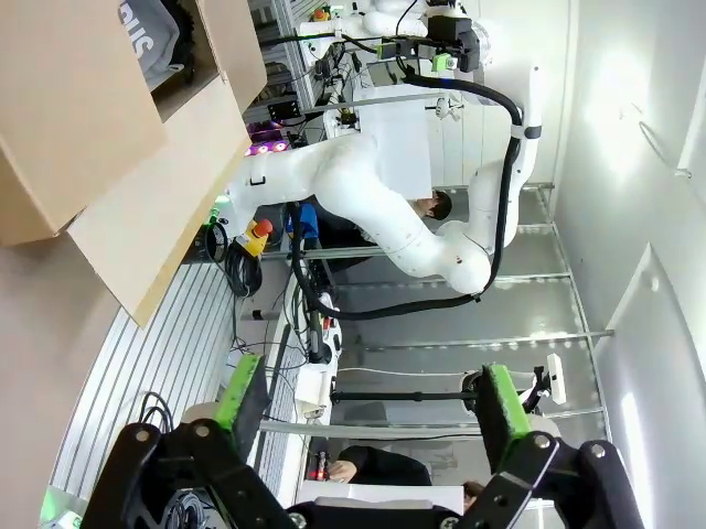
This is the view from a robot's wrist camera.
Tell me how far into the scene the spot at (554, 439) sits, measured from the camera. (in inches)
3.6 in.
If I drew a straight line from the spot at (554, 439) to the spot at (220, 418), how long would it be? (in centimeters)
9.3 cm.
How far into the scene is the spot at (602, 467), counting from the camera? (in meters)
0.079 m.
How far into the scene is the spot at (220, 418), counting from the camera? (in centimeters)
10.5 cm.
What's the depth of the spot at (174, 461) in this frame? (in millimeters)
89 mm.
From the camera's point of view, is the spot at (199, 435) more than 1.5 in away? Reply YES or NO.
YES.
